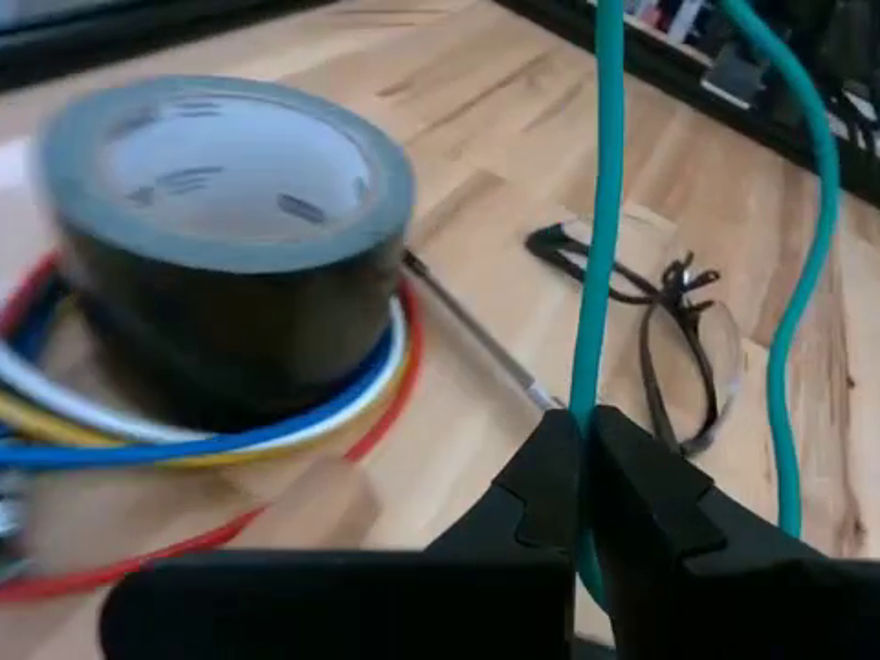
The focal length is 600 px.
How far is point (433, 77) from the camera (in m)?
0.430
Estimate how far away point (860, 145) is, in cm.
56.7
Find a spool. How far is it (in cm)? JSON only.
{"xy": [231, 189], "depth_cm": 21.9}
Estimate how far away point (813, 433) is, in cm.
30.7
